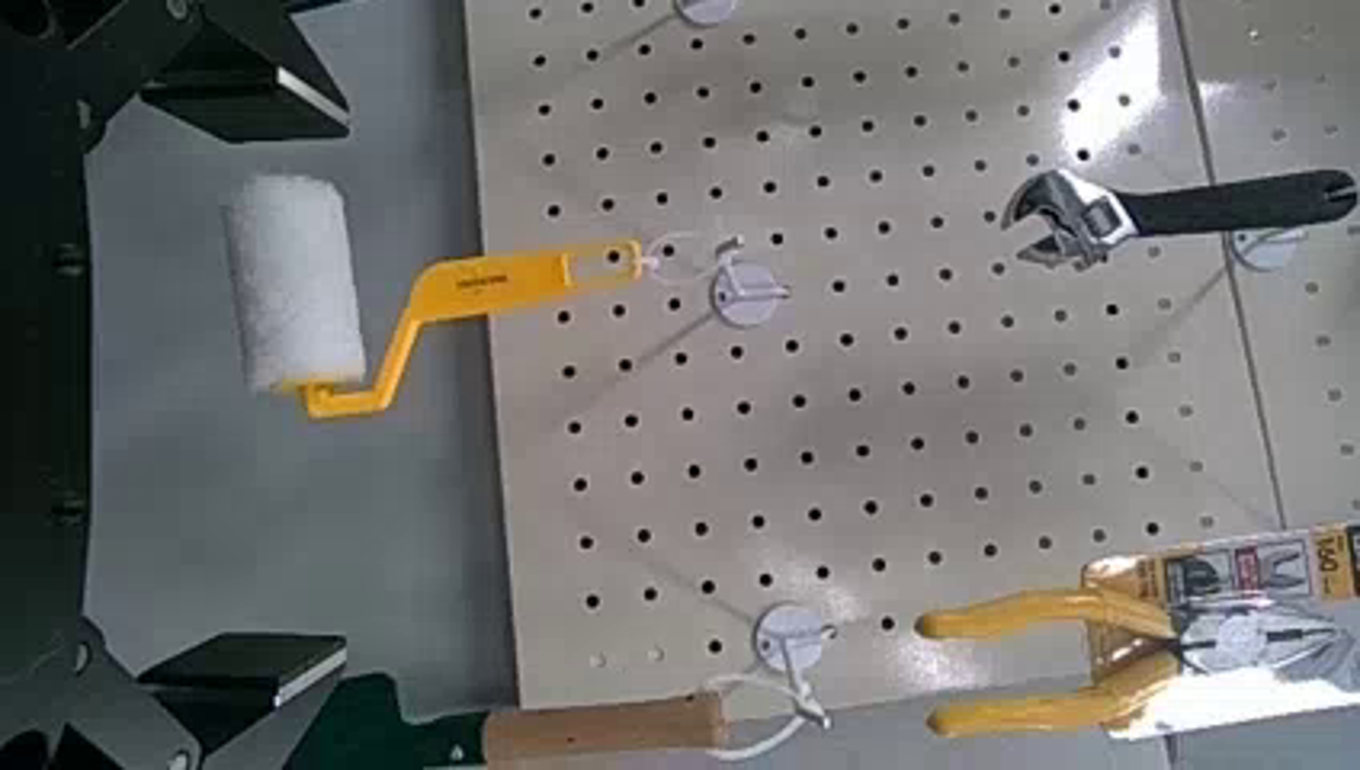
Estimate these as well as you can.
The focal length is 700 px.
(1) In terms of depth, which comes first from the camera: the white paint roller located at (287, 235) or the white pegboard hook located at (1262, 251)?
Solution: the white paint roller
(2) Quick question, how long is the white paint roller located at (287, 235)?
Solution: It comes to about 7.9 centimetres.
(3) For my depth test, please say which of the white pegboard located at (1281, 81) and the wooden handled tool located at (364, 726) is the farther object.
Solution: The white pegboard is deeper.
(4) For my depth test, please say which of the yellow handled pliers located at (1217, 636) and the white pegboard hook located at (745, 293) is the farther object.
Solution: Looks like the white pegboard hook.
